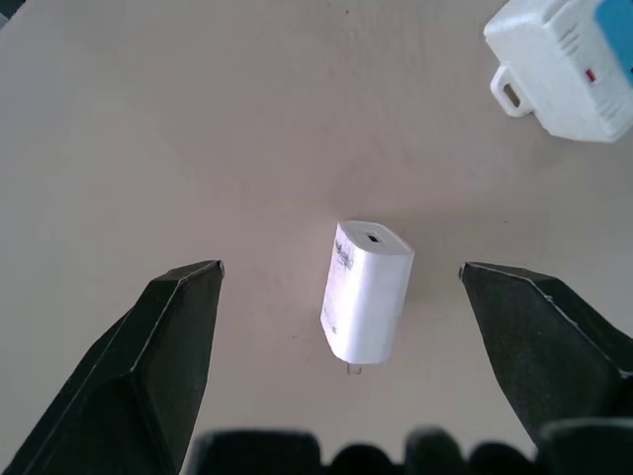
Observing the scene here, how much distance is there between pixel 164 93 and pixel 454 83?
116mm

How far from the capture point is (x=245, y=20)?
0.467ft

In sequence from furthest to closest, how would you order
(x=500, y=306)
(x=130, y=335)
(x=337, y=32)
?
(x=337, y=32), (x=500, y=306), (x=130, y=335)

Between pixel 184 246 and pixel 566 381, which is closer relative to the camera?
pixel 566 381

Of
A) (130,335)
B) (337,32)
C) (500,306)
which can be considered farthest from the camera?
(337,32)

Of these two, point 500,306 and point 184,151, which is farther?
point 184,151

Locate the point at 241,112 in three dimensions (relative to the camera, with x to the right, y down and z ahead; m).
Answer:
(-0.027, -0.048, 0.152)

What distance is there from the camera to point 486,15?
0.507 ft

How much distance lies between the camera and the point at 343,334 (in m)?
0.15

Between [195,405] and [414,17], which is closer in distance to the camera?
[195,405]

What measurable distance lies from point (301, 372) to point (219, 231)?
0.275 feet

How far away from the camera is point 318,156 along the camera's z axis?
16.3 cm

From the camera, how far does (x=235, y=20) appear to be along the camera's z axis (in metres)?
0.14

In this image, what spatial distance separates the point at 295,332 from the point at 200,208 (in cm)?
7.5

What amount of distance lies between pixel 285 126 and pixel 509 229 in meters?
0.12

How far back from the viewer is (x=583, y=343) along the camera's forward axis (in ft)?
0.21

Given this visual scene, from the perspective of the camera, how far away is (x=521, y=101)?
0.528 ft

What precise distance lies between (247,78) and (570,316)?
13.0 centimetres

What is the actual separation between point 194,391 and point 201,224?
3.63 inches

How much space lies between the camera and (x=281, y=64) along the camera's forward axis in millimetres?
149

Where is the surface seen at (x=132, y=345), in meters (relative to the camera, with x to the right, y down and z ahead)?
(-0.029, 0.018, 0.063)

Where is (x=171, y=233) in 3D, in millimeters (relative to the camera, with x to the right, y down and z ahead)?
(-58, -1, 161)

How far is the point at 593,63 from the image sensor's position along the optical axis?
0.13 m
